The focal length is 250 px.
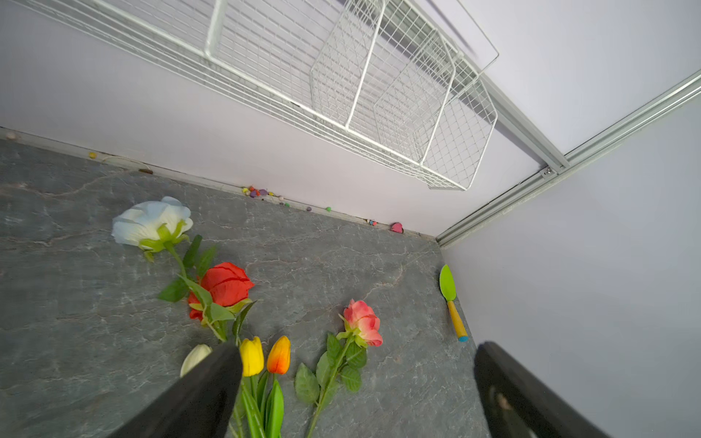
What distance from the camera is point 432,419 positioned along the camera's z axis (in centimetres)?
48.4

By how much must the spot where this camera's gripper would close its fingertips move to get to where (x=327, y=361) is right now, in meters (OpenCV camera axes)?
(-0.043, 0.176, 0.314)

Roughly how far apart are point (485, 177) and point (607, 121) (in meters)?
0.26

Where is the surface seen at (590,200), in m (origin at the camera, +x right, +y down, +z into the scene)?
(0.568, -0.034, 0.587)

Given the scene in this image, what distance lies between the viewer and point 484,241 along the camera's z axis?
2.500 ft

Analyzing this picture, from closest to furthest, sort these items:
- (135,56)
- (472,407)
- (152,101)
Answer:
(135,56)
(152,101)
(472,407)

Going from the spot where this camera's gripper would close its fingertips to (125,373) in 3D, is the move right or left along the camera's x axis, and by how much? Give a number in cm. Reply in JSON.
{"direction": "left", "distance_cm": 26.0}

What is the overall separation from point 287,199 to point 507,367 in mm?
533

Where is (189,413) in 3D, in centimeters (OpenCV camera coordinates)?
(-4.7, 5.3, 7.0)

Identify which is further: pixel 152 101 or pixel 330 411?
pixel 330 411

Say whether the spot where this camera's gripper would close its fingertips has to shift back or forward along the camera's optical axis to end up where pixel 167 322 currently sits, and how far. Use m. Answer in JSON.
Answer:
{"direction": "forward", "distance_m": 0.228}

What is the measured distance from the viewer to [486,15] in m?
0.33

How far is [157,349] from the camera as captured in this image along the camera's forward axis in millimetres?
305

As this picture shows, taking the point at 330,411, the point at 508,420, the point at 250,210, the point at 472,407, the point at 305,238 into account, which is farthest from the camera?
the point at 472,407

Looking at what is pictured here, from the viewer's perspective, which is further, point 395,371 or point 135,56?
point 395,371

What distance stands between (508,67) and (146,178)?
1.995 ft

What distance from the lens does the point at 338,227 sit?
59.8 centimetres

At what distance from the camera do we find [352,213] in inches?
26.29

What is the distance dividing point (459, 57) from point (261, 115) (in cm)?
30.6

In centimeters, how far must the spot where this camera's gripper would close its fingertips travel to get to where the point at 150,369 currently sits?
33.5

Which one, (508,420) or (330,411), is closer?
(508,420)

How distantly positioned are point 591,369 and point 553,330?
0.09m

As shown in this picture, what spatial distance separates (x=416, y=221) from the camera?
76.9 cm

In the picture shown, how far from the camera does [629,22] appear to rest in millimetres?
371

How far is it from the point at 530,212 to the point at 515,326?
0.950 ft

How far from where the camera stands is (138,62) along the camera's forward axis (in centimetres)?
31.2

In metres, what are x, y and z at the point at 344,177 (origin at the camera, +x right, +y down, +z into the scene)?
(-0.020, -0.081, 0.550)
